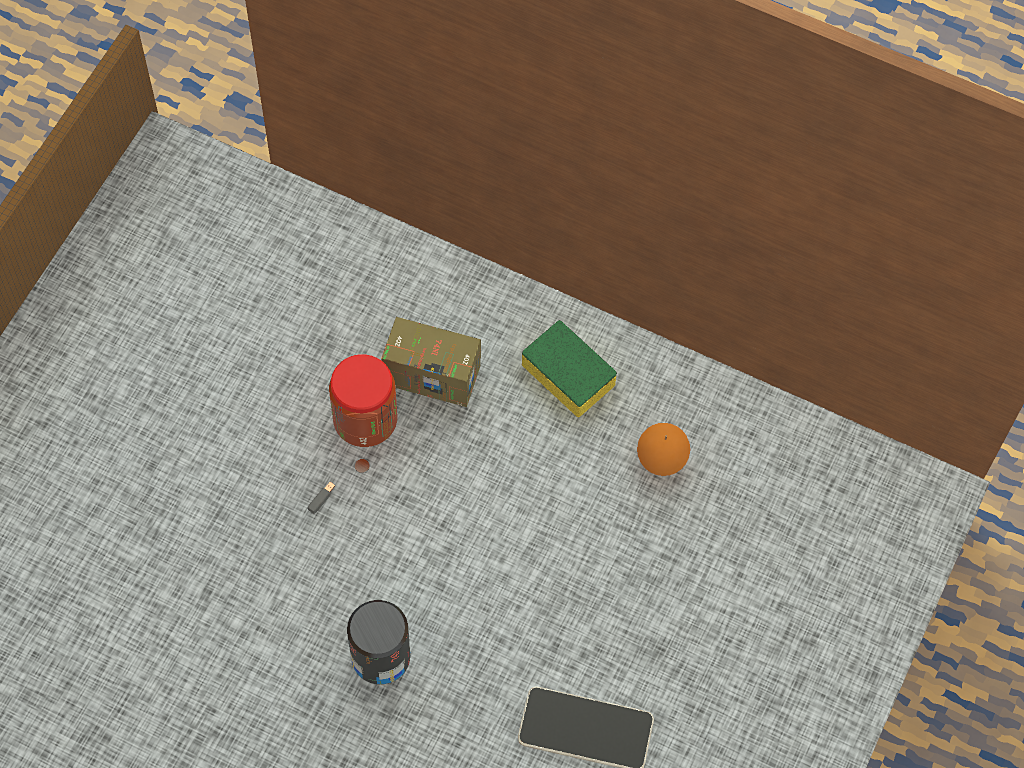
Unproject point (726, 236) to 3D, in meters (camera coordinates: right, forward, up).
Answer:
(0.315, 3.224, 0.217)

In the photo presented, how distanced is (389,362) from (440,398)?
9.6 cm

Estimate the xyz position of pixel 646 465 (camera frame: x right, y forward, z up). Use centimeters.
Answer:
(17.3, 282.6, -10.5)

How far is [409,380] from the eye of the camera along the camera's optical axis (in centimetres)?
287.4

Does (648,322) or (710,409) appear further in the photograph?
(648,322)

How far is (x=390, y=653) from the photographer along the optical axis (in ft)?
8.646

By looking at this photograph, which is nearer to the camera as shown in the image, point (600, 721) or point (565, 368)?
point (600, 721)

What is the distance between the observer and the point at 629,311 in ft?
11.690

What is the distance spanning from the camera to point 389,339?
2850mm

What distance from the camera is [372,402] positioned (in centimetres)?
277.0

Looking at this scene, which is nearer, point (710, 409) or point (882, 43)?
point (710, 409)

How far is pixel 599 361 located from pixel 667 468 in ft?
0.578

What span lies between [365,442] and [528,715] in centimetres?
41.9

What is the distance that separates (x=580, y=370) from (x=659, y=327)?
702mm

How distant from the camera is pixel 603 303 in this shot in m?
3.582

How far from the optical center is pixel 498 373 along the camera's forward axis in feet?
9.580

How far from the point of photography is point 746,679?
274.1cm
